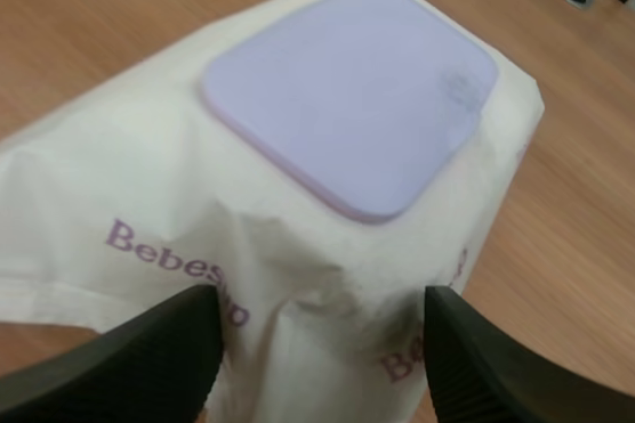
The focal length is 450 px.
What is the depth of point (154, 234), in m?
0.108
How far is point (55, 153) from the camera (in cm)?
10.6
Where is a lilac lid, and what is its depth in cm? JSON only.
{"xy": [360, 91], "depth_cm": 13.3}
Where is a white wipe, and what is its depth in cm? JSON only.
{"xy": [135, 200], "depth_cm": 10.7}
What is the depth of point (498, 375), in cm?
6.6
